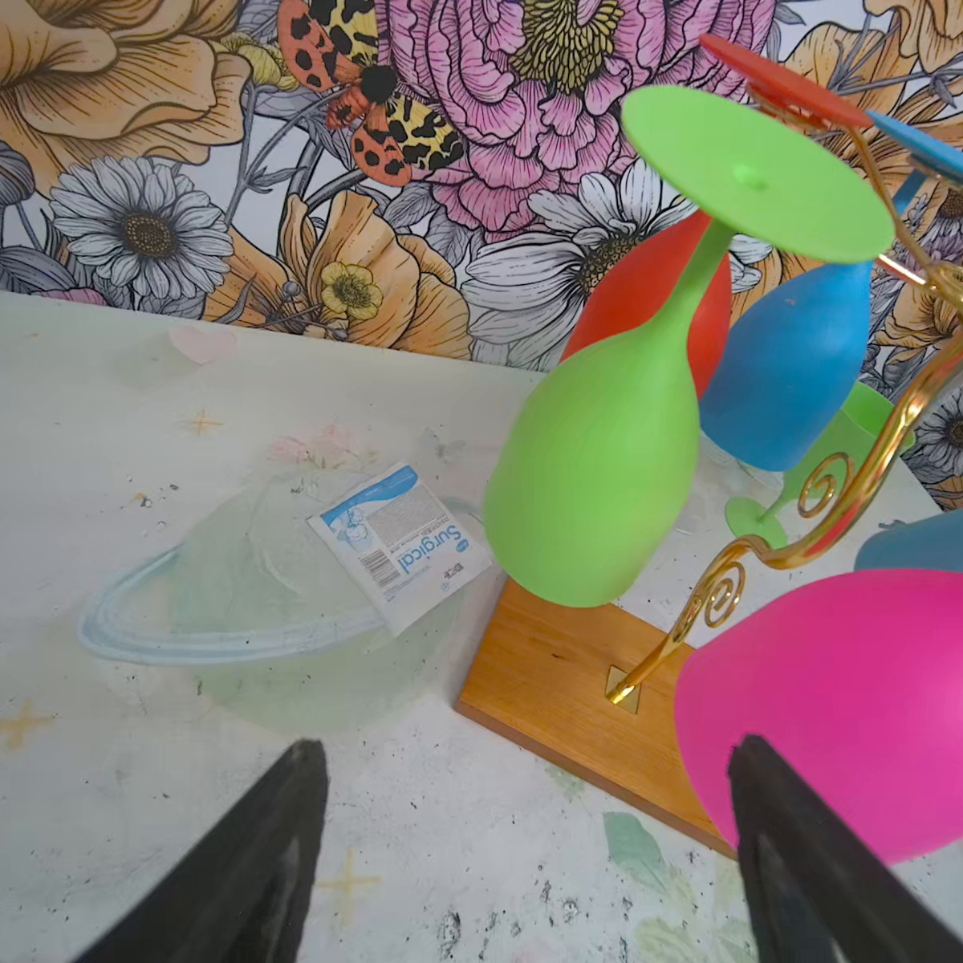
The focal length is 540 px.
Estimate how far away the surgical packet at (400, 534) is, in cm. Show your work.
Actual size ~ 11.0 cm
Edges: (363, 487), (449, 597)
Apparent size = sqrt((449 - 363)**2 + (597 - 487)**2) = 140 px
Distance = focal length * actual size / apparent size = 540 * 11.0 / 140 = 42.4 cm
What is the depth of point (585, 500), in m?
0.199
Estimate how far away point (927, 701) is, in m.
0.145
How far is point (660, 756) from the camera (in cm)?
36.8
